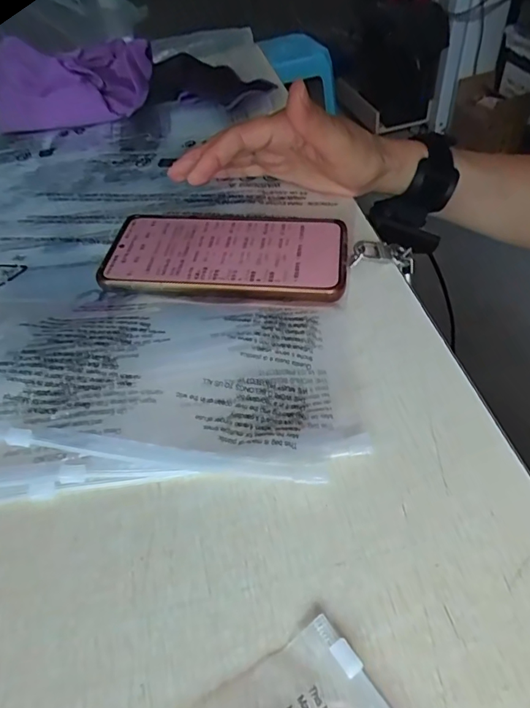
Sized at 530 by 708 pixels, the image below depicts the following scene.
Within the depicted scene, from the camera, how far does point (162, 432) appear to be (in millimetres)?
237

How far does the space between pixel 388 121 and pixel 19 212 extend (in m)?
1.851

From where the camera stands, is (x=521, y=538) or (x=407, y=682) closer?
(x=407, y=682)

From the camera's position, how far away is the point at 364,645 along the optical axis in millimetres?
181

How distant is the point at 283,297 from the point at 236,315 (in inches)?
1.41

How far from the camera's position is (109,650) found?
0.189 metres

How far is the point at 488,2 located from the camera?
1.644 metres

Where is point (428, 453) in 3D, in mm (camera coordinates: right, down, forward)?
(78, 48, 231)

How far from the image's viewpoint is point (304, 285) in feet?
0.974

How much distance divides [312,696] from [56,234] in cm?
34.8

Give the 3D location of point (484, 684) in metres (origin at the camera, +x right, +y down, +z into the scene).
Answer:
(0.078, 0.118, 0.171)

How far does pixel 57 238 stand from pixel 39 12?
40.4cm

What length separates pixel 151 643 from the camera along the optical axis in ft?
0.620

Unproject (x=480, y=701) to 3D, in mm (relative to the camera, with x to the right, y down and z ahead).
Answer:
(75, 121, 168)

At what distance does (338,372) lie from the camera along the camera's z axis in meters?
0.262

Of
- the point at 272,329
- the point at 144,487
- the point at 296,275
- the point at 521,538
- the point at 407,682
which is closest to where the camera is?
the point at 407,682

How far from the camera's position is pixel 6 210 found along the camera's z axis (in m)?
0.408

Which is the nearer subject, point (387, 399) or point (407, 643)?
point (407, 643)

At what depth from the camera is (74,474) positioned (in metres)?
0.229

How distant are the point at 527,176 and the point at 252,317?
0.255 metres

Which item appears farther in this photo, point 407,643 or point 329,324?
point 329,324

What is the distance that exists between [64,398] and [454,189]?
313 millimetres

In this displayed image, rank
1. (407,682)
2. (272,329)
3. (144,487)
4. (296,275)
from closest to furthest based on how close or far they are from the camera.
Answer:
(407,682)
(144,487)
(272,329)
(296,275)
